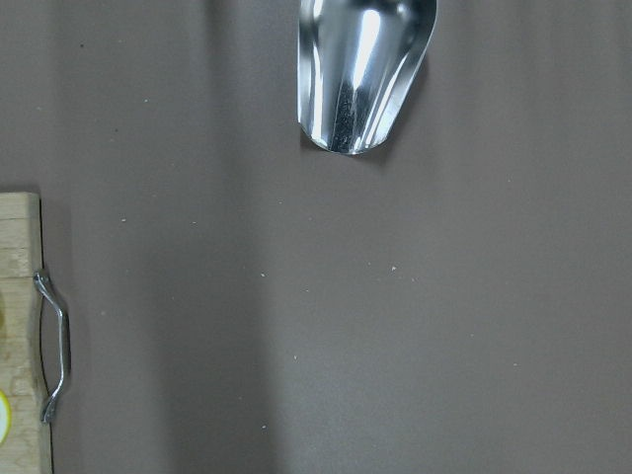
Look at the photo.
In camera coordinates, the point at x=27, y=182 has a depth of 36.5cm.
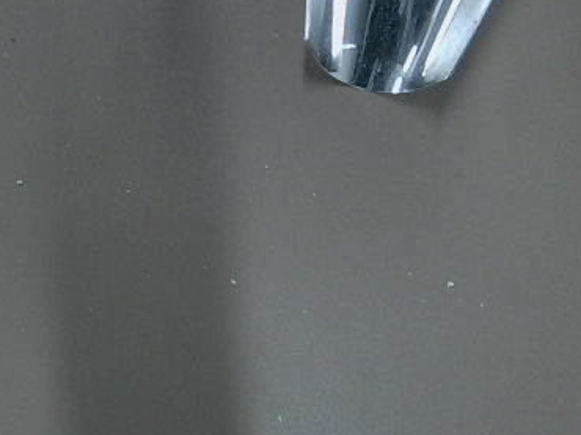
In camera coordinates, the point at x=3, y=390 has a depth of 36.6cm.
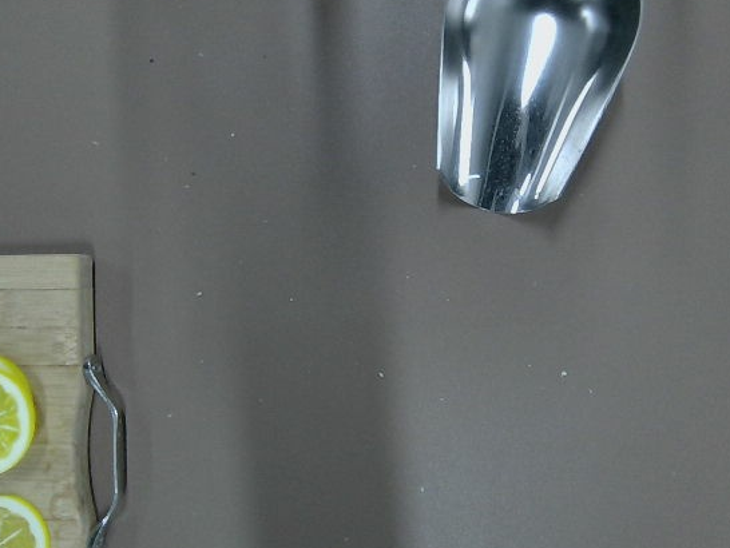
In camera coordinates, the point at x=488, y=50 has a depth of 32.5cm.
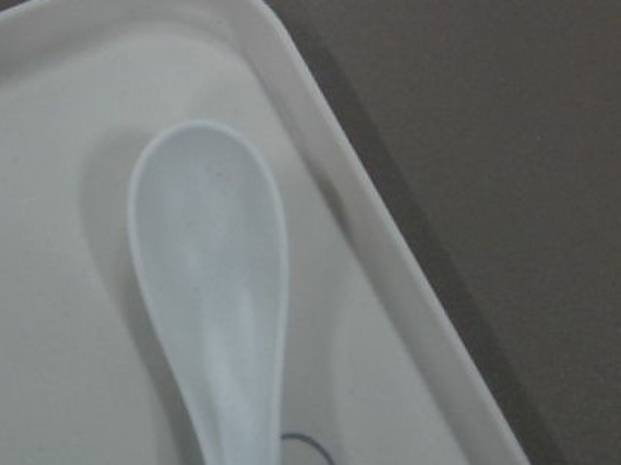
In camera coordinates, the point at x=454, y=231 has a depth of 18.8cm.
